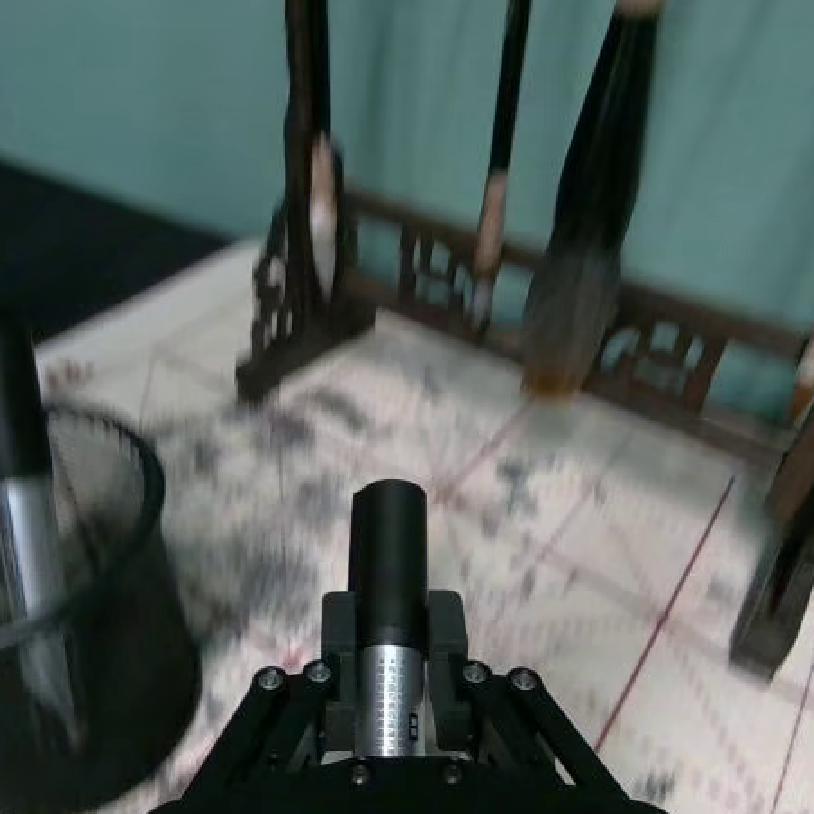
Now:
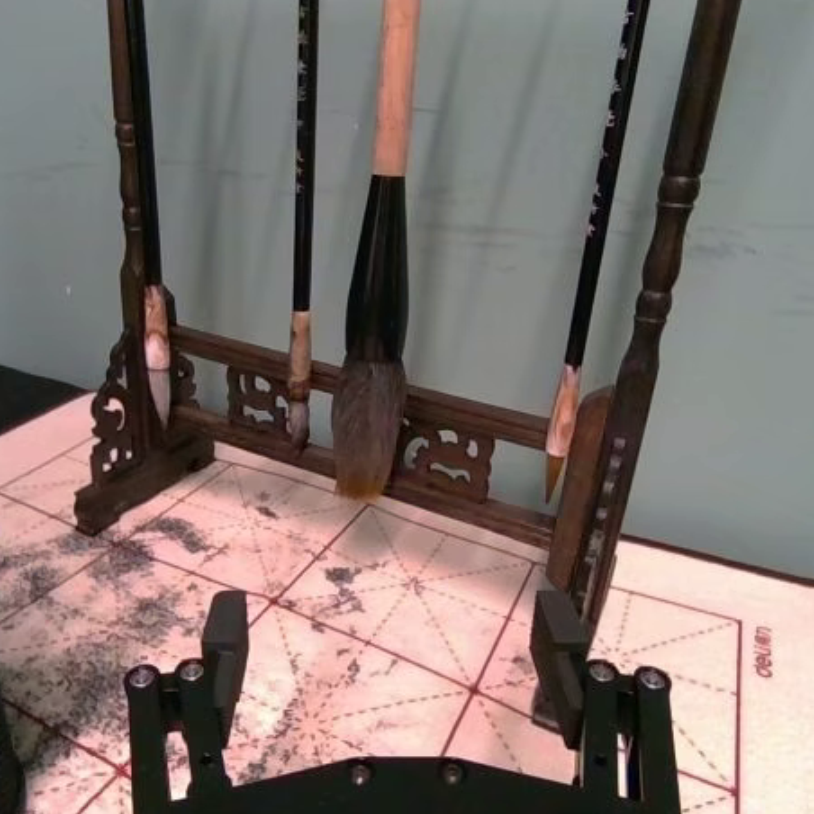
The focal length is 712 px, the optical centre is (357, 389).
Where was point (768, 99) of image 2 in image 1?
out of view
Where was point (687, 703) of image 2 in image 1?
out of view
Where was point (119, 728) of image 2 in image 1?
[288, 616]
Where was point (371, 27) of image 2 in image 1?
out of view
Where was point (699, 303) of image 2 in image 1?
out of view
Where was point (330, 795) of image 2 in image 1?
on the gripper
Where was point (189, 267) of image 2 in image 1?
[353, 104]
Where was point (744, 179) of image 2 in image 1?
out of view
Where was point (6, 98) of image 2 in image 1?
out of view
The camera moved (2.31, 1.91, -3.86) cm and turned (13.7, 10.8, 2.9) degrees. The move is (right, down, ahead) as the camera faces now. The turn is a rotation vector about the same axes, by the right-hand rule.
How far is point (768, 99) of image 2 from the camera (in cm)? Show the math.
Match in image 1: out of view, so can't triangulate
Depth ≈ 30.8 cm
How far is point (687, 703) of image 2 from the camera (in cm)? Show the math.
Match in image 1: out of view, so can't triangulate
Depth ≈ 28.7 cm
